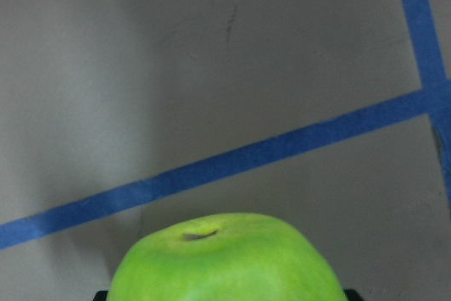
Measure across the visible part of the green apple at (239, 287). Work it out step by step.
Real size: about 7.9 cm
Edges: (110, 287), (341, 287)
Size in the image = 341 - 110 = 231 px
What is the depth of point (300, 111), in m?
0.159
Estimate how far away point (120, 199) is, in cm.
16.4
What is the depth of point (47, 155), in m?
0.159
